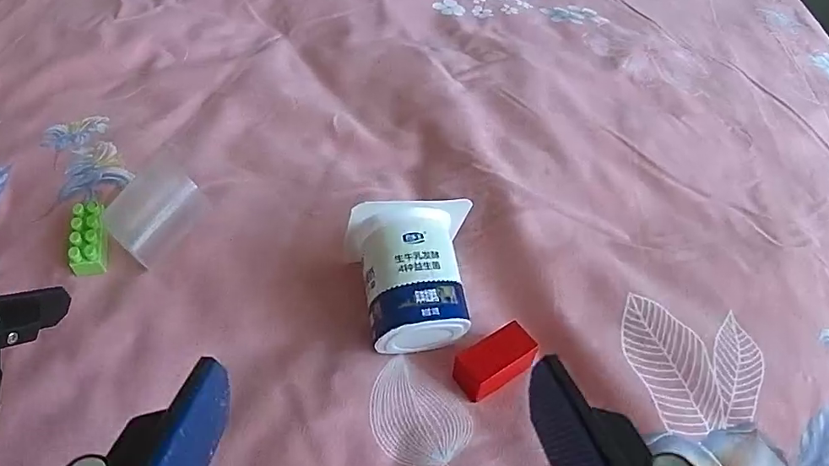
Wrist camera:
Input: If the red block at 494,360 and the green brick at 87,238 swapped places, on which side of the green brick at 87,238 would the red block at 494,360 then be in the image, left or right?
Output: Left.
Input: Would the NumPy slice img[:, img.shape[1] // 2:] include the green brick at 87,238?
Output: No.
